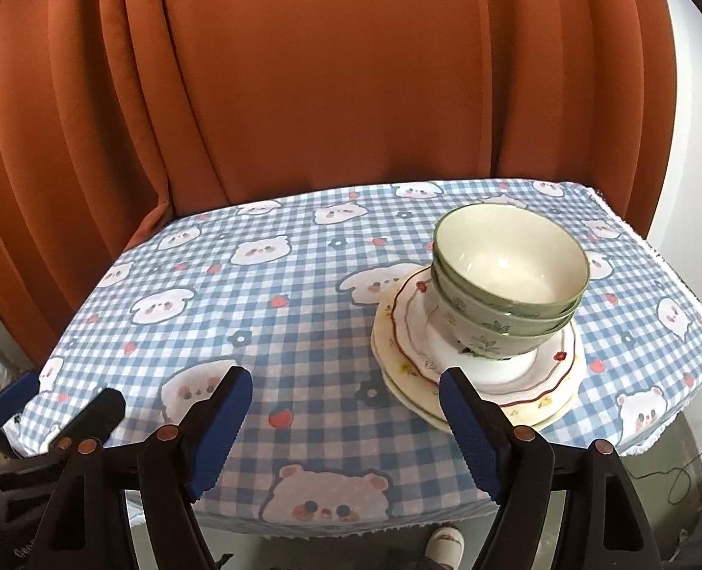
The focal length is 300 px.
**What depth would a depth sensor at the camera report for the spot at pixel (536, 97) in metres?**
0.478 meters, roughly.

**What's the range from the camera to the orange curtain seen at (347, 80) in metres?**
0.469 meters from the camera.

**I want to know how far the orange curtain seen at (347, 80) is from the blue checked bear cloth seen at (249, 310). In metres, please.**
Approximately 0.445 meters.

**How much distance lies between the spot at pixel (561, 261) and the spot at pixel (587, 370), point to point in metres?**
0.139 meters or so.

